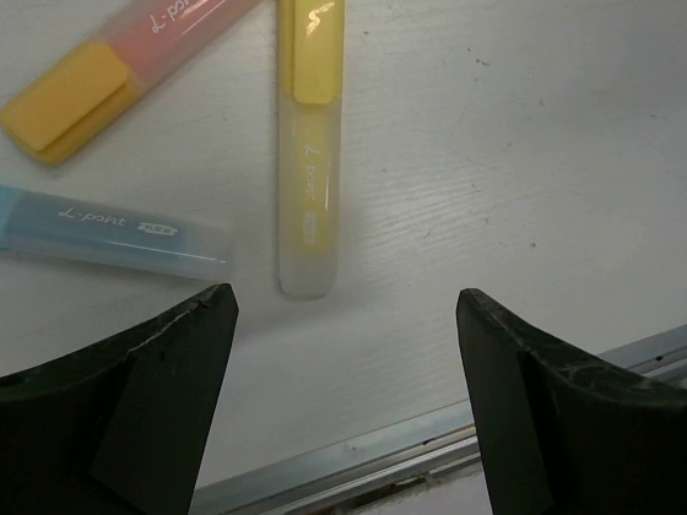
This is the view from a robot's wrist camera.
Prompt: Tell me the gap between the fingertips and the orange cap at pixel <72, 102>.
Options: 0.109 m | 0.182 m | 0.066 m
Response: 0.109 m

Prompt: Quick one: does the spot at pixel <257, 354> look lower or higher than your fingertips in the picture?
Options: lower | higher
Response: lower

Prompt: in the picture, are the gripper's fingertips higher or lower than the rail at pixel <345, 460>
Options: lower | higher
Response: higher

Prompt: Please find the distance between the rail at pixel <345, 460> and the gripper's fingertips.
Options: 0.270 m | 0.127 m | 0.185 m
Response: 0.127 m

